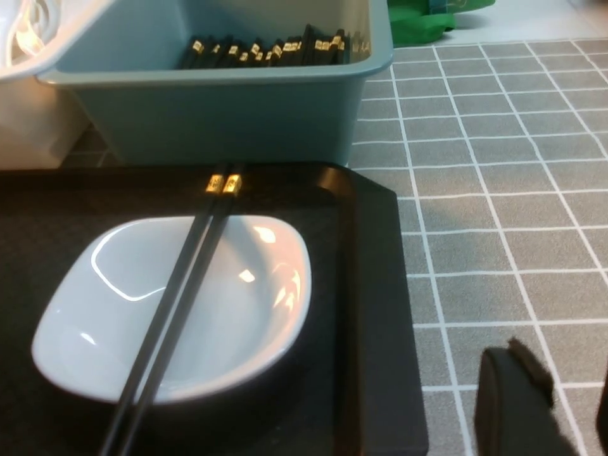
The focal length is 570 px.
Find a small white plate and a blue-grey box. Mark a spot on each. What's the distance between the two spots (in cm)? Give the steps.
Small white plate: at (248, 316), depth ≈ 31.0 cm
Blue-grey box: at (216, 120), depth ≈ 38.6 cm
Difference in the image plane ≈ 12.6 cm
Depth difference = 38.6 - 31.0 = 7.6 cm
Straight-line distance = sqrt(difference in the image plane^2 + depth difference^2) = sqrt(12.6^2 + 7.6^2) = 14.7 cm
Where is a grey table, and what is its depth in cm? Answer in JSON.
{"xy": [565, 190], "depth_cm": 41.3}
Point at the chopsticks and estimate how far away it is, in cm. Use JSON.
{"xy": [185, 285], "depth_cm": 29.8}
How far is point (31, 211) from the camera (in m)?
0.40
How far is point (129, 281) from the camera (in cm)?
31.6
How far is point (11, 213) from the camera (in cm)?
39.6
